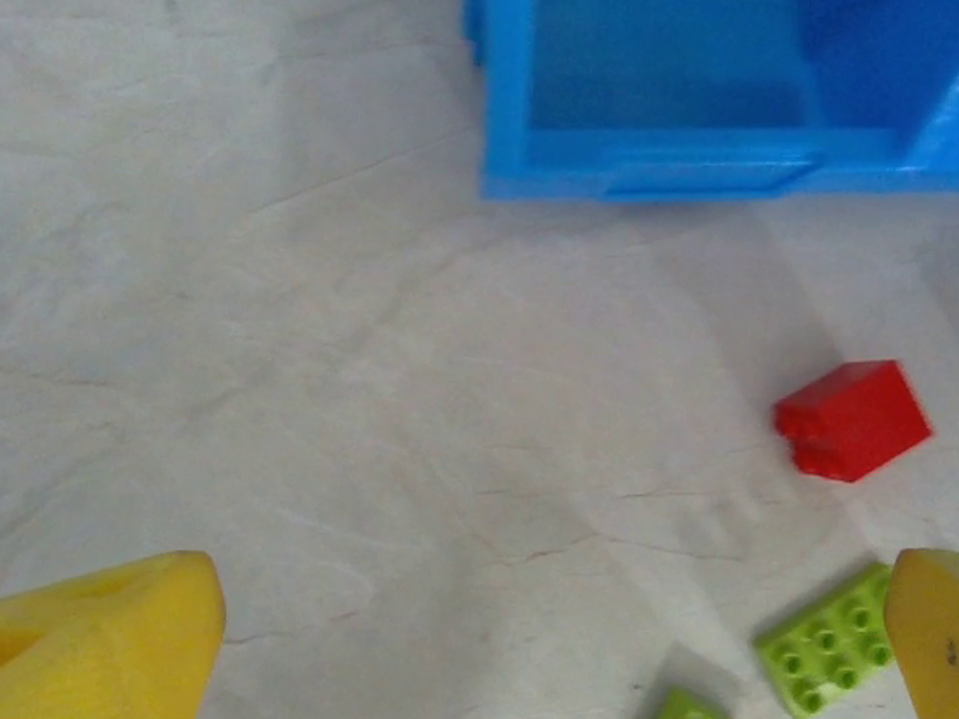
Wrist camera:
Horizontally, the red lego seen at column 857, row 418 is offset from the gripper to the right.
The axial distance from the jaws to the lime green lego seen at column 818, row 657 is 10.9 cm.
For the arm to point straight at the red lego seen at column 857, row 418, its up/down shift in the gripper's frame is 6.4 cm down.
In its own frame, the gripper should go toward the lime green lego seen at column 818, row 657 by 10.3 cm to the right and 15.2 cm down.
